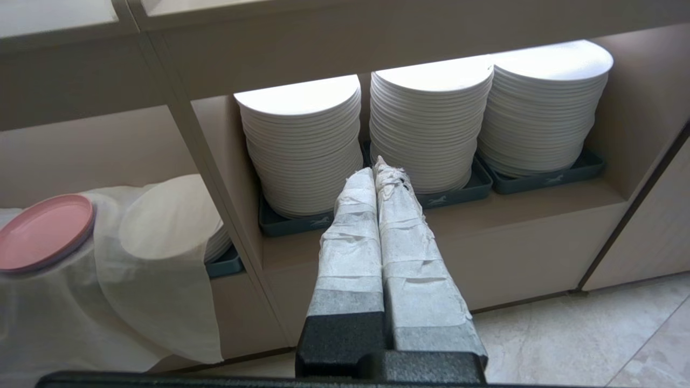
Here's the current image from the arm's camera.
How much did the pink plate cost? I can't tell the price of the pink plate from a photo.
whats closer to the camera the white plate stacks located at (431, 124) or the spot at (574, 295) The white plate stacks located at (431, 124).
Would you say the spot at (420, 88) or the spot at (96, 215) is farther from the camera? The spot at (96, 215).
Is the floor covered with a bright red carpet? No, the floor is a pale, hard surface with a marble-like look.
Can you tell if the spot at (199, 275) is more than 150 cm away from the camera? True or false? False.
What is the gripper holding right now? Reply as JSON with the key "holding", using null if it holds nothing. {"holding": null}
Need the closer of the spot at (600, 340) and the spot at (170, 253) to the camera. The spot at (170, 253).
